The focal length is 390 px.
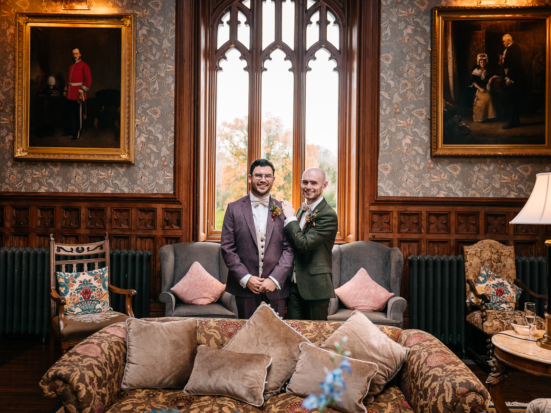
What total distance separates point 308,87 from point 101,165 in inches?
104

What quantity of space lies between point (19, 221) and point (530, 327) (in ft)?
16.6

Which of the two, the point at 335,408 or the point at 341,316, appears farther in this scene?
the point at 341,316

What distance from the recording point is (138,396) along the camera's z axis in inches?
80.3

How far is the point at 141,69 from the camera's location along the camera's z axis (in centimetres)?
450

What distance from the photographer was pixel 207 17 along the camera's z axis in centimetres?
483

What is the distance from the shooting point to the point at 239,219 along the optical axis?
277 cm

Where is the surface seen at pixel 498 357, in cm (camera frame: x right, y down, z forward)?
(133, 90, 235)

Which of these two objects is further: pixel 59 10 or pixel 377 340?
pixel 59 10

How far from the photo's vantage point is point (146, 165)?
14.8ft

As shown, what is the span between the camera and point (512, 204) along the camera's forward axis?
4.33 meters

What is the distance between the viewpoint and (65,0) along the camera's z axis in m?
4.53

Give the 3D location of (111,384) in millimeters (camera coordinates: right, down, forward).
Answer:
(-834, 906, 2016)

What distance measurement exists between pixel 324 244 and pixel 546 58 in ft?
11.5

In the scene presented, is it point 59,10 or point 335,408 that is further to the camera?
point 59,10

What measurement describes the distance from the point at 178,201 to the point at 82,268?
4.11ft

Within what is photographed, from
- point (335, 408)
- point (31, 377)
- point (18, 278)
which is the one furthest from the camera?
point (18, 278)

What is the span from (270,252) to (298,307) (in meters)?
0.51

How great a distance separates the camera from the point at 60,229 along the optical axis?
4547mm

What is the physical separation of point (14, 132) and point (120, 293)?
2462 millimetres

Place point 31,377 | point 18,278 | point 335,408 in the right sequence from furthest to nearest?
point 18,278
point 31,377
point 335,408

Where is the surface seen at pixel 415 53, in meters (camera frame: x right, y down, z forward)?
(1.57, -1.72, 4.41)

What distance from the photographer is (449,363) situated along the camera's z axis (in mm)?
1877
